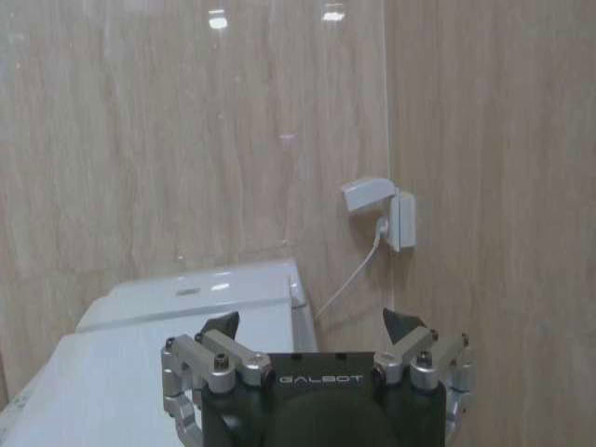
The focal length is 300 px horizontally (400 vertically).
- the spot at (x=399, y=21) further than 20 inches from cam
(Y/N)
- Y
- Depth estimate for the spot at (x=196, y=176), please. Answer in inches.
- 28.5 inches
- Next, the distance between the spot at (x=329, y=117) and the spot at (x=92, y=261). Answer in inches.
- 25.0 inches
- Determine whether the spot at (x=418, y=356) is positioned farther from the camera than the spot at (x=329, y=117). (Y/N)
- N
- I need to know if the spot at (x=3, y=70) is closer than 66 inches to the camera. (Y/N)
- Y
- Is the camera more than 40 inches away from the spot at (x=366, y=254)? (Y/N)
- N
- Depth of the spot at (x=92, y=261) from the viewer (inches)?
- 28.9 inches
